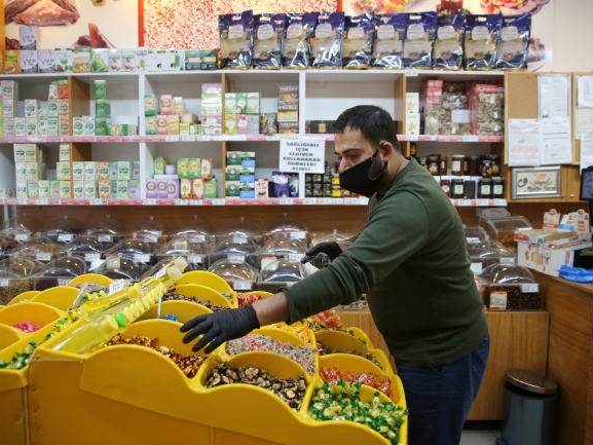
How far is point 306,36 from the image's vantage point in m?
3.20

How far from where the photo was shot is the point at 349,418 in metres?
1.20

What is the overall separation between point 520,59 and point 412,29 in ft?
2.65

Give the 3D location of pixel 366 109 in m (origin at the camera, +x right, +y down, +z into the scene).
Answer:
(0.22, -0.36, 1.45)

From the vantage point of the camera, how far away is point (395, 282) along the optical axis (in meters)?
1.55

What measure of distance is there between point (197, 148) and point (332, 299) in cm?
270

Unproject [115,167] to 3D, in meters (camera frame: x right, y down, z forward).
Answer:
(-1.33, -0.41, 3.30)

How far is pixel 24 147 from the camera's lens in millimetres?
3295

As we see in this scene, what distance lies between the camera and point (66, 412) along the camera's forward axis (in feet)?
4.38

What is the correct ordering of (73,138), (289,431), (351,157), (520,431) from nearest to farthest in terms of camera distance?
(289,431) → (351,157) → (520,431) → (73,138)

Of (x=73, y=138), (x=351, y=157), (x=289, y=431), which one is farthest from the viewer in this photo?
(x=73, y=138)

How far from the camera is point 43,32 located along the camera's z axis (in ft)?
12.0

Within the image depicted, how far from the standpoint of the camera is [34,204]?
10.7 feet

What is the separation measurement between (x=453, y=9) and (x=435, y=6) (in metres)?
0.15

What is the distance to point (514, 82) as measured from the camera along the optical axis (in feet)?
10.6

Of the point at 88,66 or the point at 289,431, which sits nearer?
the point at 289,431

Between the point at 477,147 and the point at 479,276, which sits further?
the point at 477,147

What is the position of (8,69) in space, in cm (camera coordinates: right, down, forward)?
(-211, -112, 326)

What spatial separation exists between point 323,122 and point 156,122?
3.96ft

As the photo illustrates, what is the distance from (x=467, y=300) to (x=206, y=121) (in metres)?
2.27

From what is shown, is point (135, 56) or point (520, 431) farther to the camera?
point (135, 56)

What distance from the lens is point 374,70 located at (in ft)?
10.5

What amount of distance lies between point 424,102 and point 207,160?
165 cm
